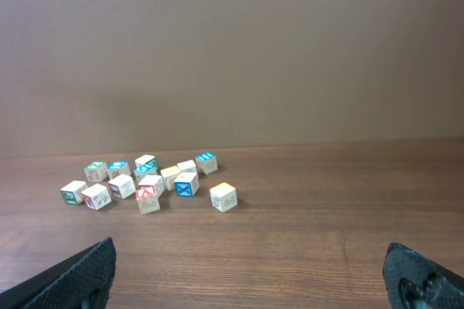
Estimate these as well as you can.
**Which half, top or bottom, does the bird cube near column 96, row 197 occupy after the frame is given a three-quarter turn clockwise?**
bottom

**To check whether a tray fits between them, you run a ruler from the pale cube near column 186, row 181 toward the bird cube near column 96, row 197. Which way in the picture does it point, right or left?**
left

